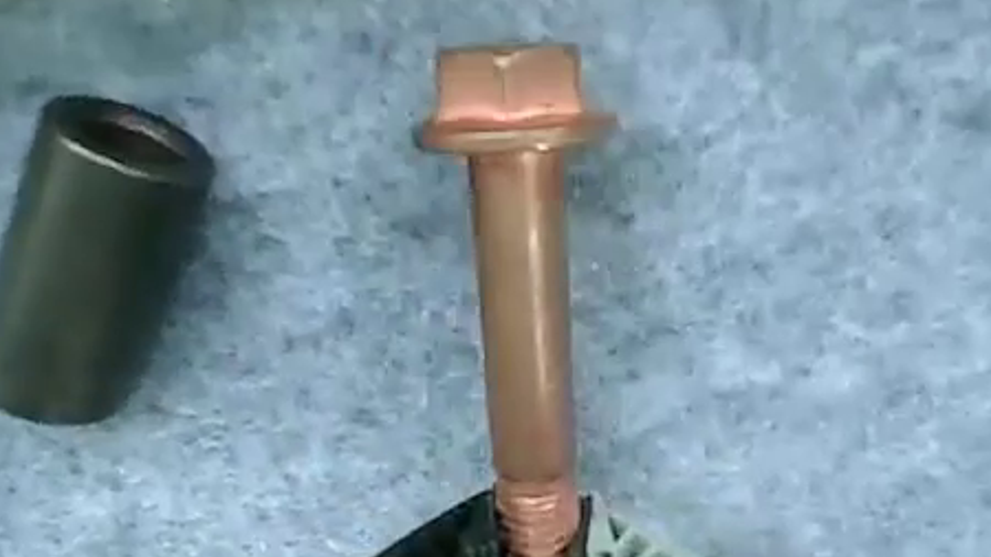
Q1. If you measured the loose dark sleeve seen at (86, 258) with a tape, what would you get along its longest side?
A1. Measured along its longest side, the loose dark sleeve seen at (86, 258) is about 37 mm.

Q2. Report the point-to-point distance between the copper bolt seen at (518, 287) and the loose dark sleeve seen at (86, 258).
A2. distance from the copper bolt seen at (518, 287) to the loose dark sleeve seen at (86, 258) is roughly 45 mm

